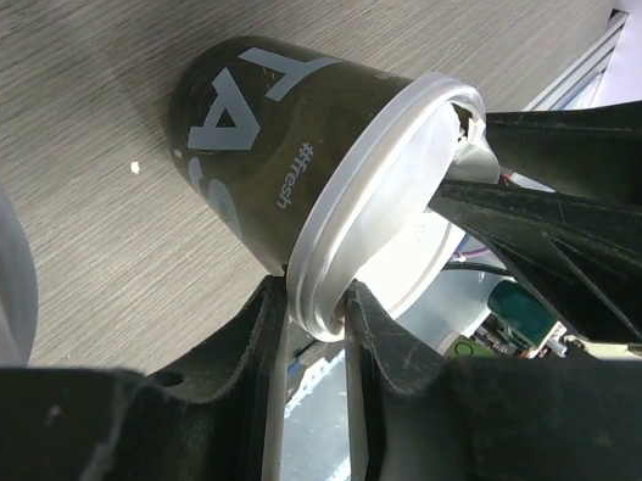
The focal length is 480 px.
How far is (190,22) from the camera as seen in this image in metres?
0.163

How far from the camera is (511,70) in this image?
0.387 meters

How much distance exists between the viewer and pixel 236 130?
148mm

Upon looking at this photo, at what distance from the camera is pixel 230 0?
16.9 centimetres

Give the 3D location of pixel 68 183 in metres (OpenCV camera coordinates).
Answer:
(-0.087, -0.020, 0.164)

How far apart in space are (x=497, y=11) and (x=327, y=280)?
11.07 inches

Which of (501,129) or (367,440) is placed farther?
(501,129)

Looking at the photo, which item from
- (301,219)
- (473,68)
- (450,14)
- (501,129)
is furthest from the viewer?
(473,68)

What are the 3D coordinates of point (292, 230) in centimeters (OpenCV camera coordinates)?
(-0.7, -0.3, 12.7)

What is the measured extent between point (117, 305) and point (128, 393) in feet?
0.639

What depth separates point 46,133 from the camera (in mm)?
149

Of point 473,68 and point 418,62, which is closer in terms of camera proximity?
point 418,62

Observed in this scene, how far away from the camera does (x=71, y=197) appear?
16.8 centimetres

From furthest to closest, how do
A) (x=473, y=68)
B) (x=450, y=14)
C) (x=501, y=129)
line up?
(x=473, y=68) → (x=450, y=14) → (x=501, y=129)

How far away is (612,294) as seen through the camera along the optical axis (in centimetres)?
15.0

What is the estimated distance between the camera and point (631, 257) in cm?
12.4

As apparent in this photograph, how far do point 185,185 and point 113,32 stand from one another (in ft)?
0.233

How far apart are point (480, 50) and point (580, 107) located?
13.57 inches

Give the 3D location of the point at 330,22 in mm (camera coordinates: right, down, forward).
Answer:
(4, -98, 211)

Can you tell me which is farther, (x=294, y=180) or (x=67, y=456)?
(x=294, y=180)

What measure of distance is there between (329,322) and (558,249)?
0.244 feet

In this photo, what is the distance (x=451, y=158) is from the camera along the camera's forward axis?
0.130m

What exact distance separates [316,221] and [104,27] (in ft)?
0.305
